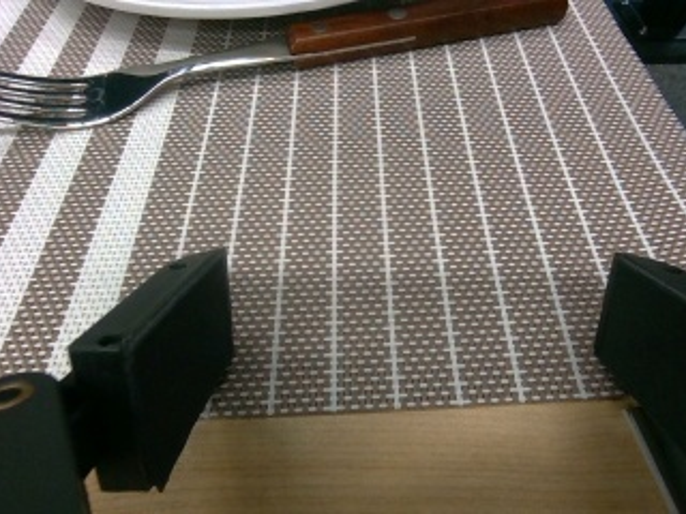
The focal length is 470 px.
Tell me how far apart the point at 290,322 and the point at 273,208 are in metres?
0.033

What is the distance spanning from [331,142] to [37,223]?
0.080 meters

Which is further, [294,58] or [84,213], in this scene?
[294,58]

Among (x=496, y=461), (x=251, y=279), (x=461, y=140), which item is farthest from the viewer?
(x=461, y=140)

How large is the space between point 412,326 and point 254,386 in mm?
36

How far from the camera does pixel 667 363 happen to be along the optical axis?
6.9 cm

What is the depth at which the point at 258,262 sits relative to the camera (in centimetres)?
11.4

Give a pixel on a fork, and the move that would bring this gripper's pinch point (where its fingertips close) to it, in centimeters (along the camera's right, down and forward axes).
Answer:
[76, 91], offset (-9.8, -5.8, 3.6)

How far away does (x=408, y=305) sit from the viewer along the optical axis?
0.106m

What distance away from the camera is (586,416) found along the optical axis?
3.55 inches

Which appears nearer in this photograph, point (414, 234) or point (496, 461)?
point (496, 461)

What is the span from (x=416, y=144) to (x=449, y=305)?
2.02 inches

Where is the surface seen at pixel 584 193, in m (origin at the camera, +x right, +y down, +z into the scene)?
(0.064, -0.017, 0.120)

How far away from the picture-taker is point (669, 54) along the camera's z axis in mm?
1079

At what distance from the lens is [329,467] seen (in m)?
0.088

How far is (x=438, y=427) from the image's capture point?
0.091 metres

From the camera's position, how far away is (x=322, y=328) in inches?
4.08

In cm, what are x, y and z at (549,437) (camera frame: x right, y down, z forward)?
(4.0, 3.5, 8.8)
